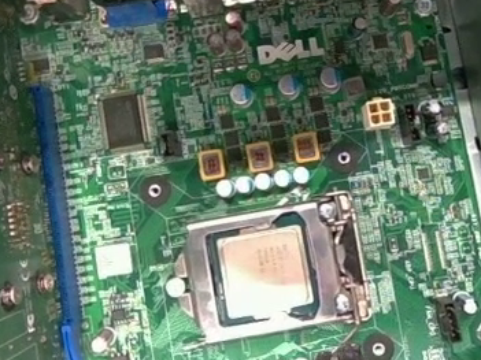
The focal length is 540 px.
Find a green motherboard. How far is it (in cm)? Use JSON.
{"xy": [263, 203], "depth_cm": 21.3}
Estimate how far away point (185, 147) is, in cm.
21.4
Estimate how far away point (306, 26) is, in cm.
22.1
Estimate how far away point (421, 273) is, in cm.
21.3
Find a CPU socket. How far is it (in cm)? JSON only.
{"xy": [278, 268], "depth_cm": 20.4}
